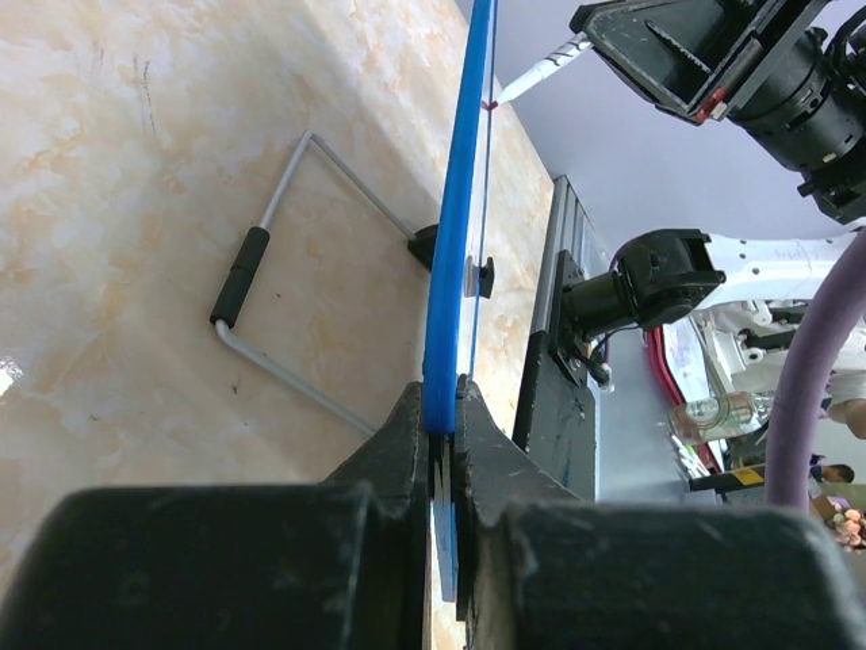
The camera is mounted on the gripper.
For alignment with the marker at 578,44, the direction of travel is right.
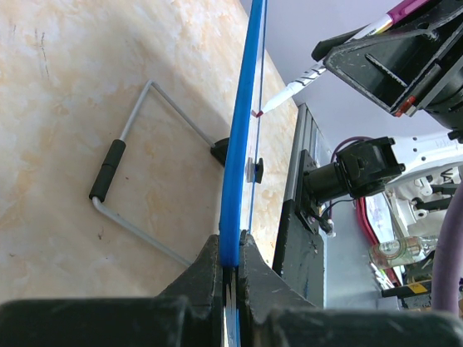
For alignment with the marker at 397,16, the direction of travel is right.
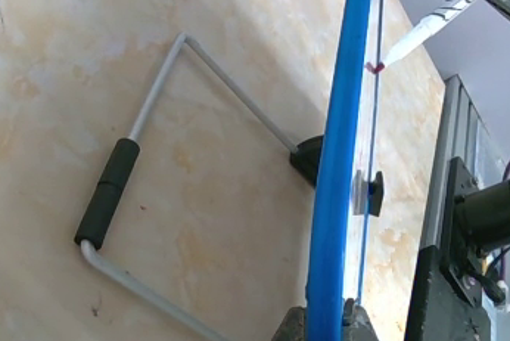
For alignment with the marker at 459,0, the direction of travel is right.
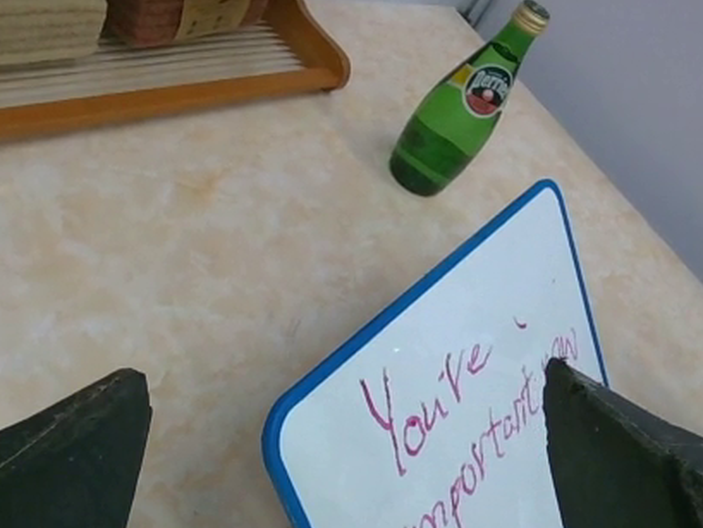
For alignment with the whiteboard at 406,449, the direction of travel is right.
